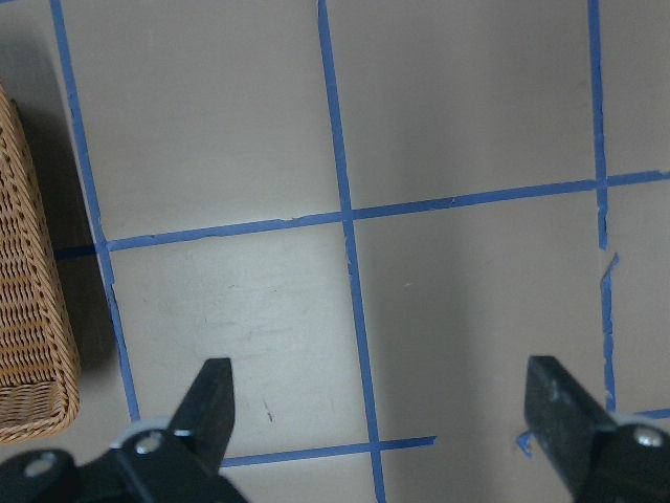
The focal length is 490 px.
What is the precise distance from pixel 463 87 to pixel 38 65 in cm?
38.8

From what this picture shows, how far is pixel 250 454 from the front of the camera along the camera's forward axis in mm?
501

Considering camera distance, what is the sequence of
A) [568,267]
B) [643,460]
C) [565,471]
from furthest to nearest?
[568,267] > [565,471] > [643,460]

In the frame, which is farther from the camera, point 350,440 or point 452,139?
point 350,440

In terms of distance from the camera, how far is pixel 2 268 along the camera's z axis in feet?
1.47

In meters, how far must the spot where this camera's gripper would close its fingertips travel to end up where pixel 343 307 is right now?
0.32

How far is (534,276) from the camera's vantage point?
469 mm

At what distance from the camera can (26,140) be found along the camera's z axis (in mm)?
454

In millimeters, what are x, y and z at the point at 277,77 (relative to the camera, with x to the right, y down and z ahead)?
(-59, -157, 444)

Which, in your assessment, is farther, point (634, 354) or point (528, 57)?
point (634, 354)

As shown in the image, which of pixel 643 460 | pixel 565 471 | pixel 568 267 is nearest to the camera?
pixel 643 460

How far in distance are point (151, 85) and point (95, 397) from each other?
313 mm

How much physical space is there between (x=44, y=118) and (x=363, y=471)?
1.513ft

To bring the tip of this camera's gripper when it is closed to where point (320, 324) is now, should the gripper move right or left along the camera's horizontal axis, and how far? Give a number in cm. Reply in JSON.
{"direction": "left", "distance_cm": 3.4}

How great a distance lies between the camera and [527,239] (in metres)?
0.46

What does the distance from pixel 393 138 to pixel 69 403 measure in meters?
0.37

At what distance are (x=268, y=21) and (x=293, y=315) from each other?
0.27m

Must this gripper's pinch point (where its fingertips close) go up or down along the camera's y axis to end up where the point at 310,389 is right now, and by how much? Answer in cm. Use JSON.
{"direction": "down", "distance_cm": 10.1}

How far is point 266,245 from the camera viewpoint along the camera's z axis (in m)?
0.47

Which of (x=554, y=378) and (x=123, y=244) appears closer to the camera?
(x=554, y=378)

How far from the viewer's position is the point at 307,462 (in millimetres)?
502

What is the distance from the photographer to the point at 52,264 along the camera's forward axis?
43.8cm

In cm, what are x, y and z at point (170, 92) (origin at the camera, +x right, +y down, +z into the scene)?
(-15.9, -14.4, 44.7)

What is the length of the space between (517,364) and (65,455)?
453mm

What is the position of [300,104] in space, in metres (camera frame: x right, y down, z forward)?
(-0.039, -0.133, 0.447)

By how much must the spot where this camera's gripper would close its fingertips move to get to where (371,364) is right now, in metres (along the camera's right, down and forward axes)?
(0.016, 0.074, 0.325)

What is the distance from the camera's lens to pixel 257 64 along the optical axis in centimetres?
44.2
